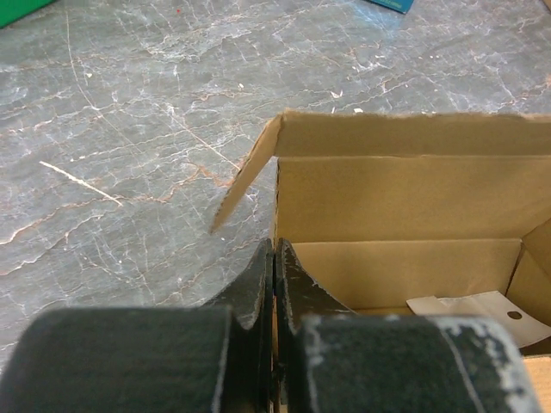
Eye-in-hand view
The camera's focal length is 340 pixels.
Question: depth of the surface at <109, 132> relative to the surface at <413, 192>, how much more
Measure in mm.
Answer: 93 mm

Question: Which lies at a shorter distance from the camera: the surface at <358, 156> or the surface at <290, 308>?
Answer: The surface at <290, 308>

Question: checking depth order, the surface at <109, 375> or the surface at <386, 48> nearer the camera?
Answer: The surface at <109, 375>

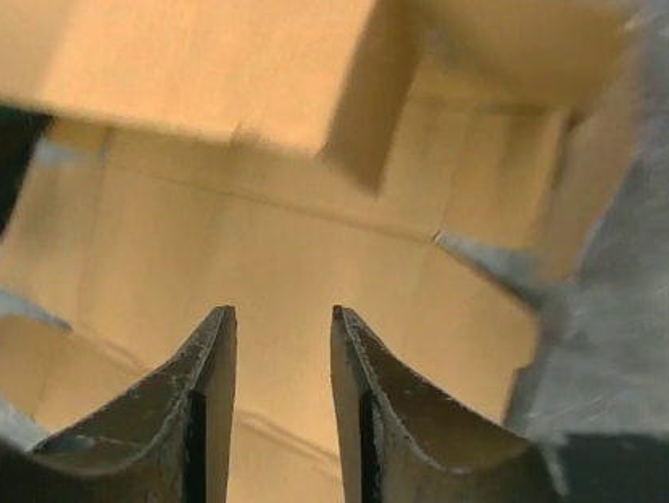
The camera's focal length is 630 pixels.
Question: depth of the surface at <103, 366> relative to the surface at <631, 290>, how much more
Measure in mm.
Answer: 99 mm

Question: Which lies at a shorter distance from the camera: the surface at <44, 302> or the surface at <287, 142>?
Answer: The surface at <287, 142>

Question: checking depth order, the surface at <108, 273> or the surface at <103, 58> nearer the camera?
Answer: The surface at <103, 58>

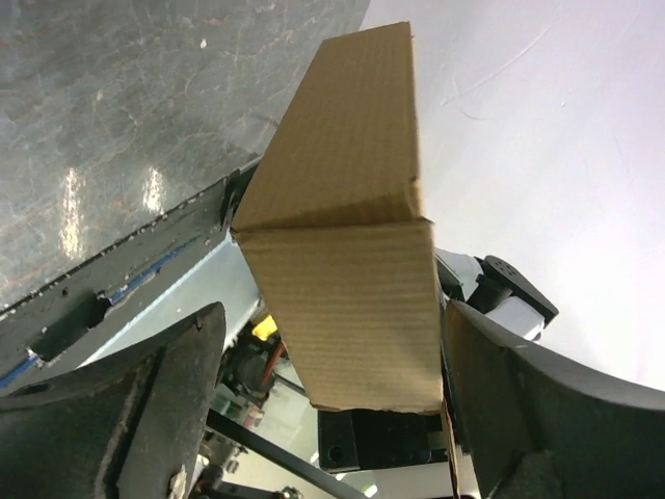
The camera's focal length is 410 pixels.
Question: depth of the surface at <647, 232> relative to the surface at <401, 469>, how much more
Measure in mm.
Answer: 520 mm

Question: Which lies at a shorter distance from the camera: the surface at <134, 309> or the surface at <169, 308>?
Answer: The surface at <134, 309>

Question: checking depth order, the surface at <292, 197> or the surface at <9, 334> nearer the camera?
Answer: The surface at <292, 197>

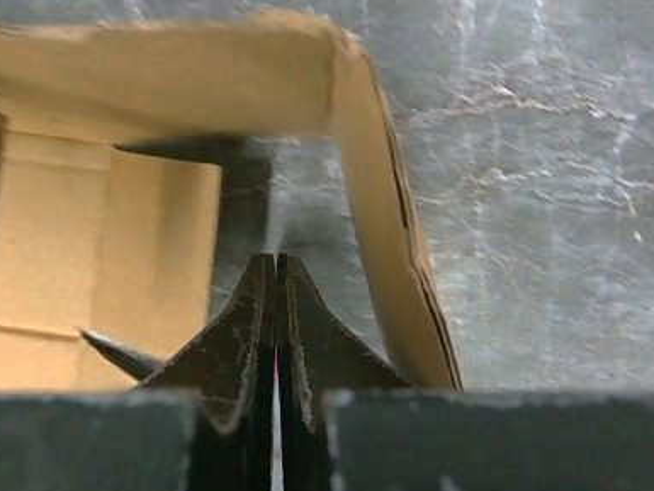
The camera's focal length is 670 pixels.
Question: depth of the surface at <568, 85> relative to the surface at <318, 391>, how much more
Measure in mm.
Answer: 76 mm

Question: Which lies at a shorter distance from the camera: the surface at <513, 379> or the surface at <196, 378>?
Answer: The surface at <196, 378>

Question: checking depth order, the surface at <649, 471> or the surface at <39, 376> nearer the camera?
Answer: The surface at <649, 471>

